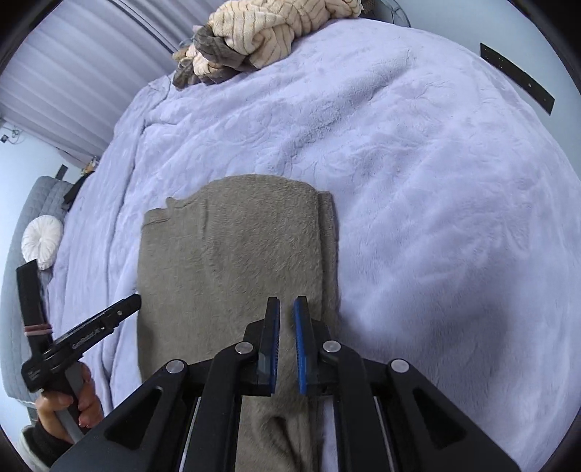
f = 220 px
> Checking: how far is the surface at (144,165) from my camera right now? (in centimeters) Tell me briefly.
I'd say 39.9 centimetres.
> Report the depth value at the surface at (388,229). (in centimeters) Tell me briefly.
Maybe 13.4 centimetres.
> i need the depth for the surface at (464,165)
(in centimeters) Tell me briefly.
It's roughly 10.2 centimetres from the lens.
> Which is farther out, the surface at (352,217) or the surface at (145,341)? Tell me briefly.
It would be the surface at (145,341).
